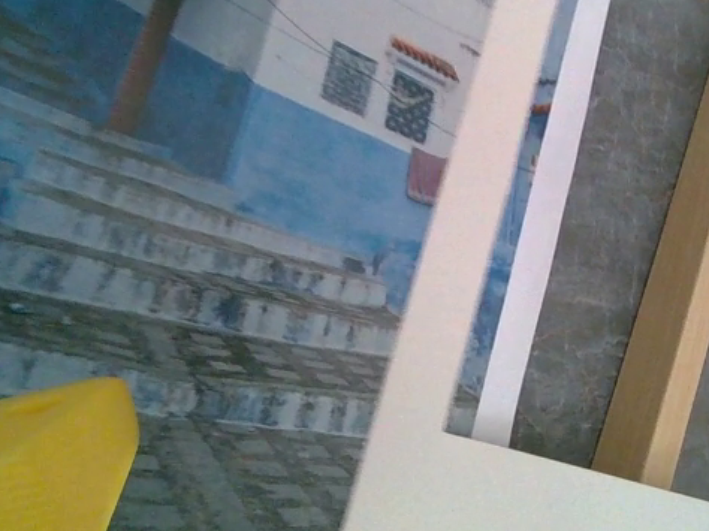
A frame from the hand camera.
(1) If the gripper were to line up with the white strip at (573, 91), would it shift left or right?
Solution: right
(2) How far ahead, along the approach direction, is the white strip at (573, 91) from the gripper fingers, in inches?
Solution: 7
